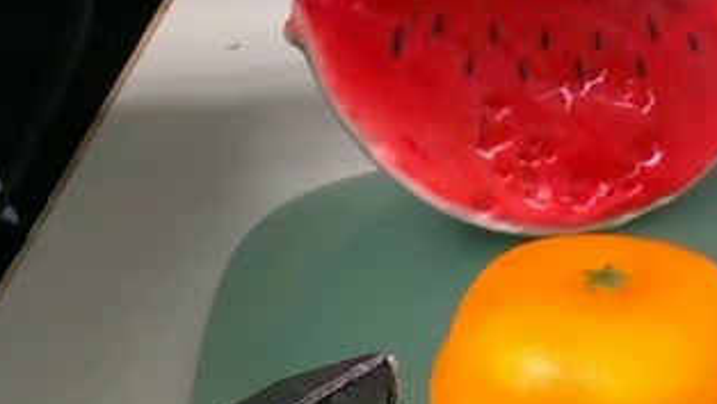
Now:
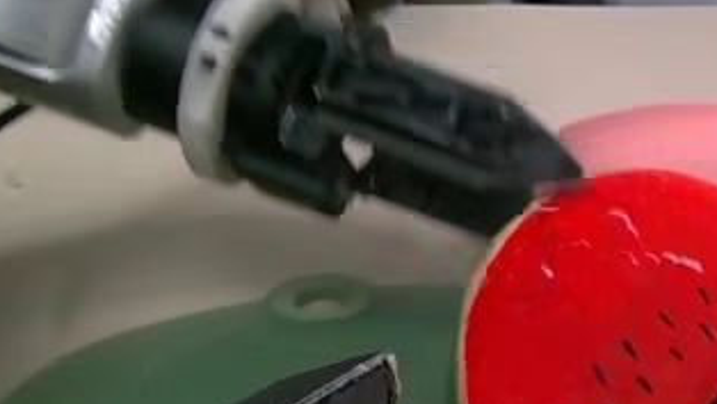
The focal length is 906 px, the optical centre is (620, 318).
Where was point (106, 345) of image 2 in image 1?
[315, 185]
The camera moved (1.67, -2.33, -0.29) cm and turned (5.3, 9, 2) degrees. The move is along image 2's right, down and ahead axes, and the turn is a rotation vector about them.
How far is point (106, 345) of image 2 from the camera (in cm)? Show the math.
Match in image 1: (315, 185)
Lens distortion: small
Without the rotation = (315, 185) rotated by (-5.3, -9, -2) degrees = (147, 278)
Disparity in y = 278 − 345 = -67 px
Pixels from centre = 278 − 318 = -40 px
Depth = (focal length × move down − pixels from centre × move ahead) / disparity = (906 × (-2.33) − (-40) × (-0.29)) / (-67) = (-2110.98 − 11.6) / (-67) = -2122.58 / (-67) = 31.7 cm
